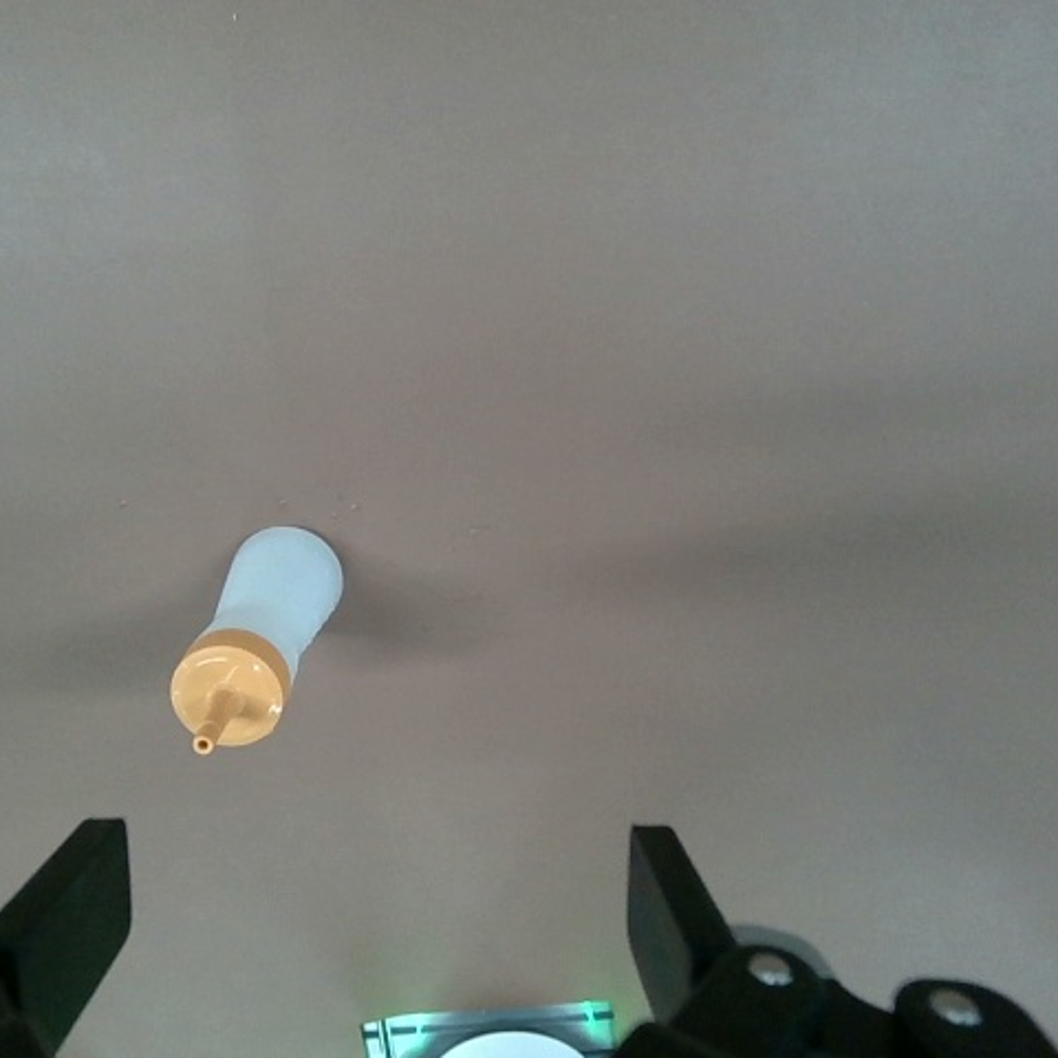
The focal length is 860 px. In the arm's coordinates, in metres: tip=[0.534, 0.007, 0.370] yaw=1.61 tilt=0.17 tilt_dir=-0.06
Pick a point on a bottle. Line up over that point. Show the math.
Bottle: pixel (232, 682)
Where the gripper would land: (427, 458)
Offset right in the picture ≈ -0.087 m
Offset up in the picture ≈ -0.072 m
Picture right, in the arm's axes = (cos(yaw), sin(yaw)) = (cos(1.61), sin(1.61)) = (-0.039, 0.999)
Picture up, in the arm's axes = (-sin(yaw), cos(yaw)) = (-0.999, -0.039)
Move = offset right · picture right + offset up · picture up = -0.087 · (-0.039, 0.999) + (-0.072) · (-0.999, -0.039) = (0.075, -0.084) m
Goal = tip + move = (0.534, 0.007) + (0.075, -0.084) = (0.609, -0.077) m
Distance to move = √(0.075² + (-0.084)²) = 0.113 m
Lined up before moving (within 0.02 m)? 0.113 ≥ 0.02, so no
